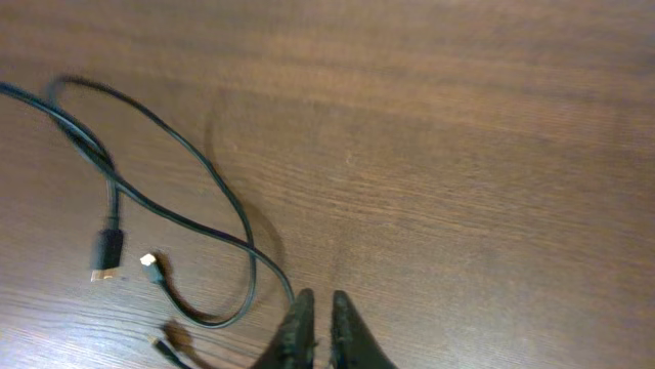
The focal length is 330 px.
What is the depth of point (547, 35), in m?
0.302
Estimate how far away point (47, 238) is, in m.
0.344
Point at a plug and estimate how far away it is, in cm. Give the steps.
Location: (105, 259)
Edge pixels: (103, 277), (110, 229)
Size in pixels = √((110 - 103)² + (277 - 229)²) = 49 px
Physical size ≈ 4.9 cm
Depth = focal length × physical size / size in pixels = 330 × 4.9 / 49 = 33.0 cm
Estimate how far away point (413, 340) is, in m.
0.294
